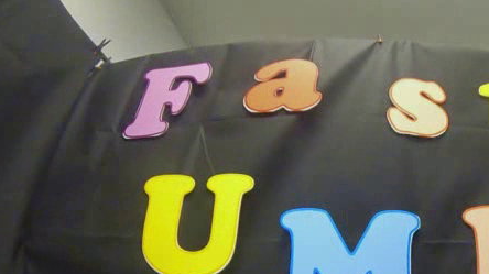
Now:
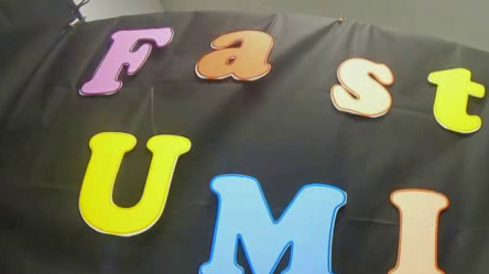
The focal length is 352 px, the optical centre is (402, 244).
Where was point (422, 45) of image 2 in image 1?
[465, 58]
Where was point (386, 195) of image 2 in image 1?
[458, 215]
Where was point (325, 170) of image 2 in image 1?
[394, 195]
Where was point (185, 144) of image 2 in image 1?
[248, 182]
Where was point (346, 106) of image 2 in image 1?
[404, 128]
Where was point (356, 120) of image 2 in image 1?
[416, 141]
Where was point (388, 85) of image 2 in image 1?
[441, 102]
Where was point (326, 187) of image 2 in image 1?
[398, 213]
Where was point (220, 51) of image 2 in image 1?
[266, 83]
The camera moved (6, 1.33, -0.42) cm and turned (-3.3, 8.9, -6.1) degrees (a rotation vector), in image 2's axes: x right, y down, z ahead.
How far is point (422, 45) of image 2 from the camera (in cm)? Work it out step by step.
Match in image 1: (465, 58)
Lens distortion: too large to triangulate
Estimated depth ≈ 102.8 cm
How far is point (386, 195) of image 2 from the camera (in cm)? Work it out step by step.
Match in image 1: (458, 215)
Lens distortion: too large to triangulate
Estimated depth ≈ 89.9 cm
